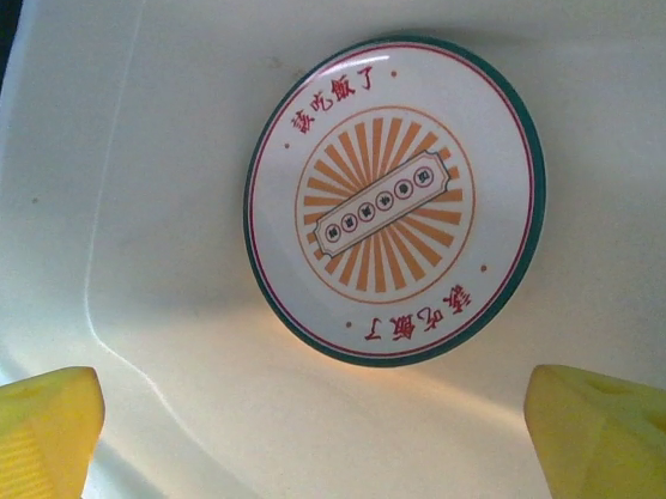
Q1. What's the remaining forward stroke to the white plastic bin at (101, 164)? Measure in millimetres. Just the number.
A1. 162

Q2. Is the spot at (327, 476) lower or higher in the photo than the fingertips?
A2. lower

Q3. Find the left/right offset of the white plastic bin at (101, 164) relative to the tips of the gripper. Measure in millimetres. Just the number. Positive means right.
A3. -109

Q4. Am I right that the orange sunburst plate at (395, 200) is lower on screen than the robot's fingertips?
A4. no

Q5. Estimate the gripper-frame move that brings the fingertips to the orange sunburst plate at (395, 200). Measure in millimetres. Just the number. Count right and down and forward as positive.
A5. [47, 35, 169]

